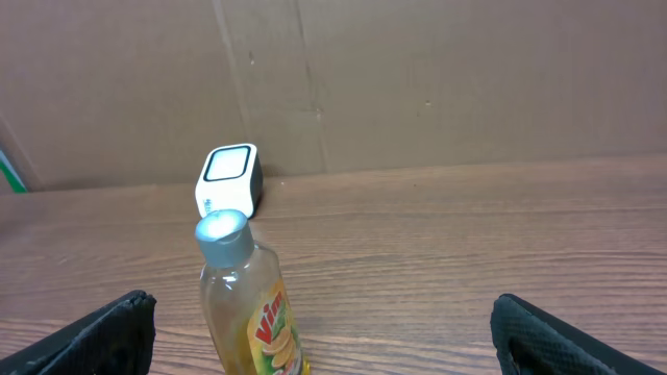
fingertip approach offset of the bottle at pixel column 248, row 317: 0.082 meters
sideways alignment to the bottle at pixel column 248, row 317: 0.051 meters left
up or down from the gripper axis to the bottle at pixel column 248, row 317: down
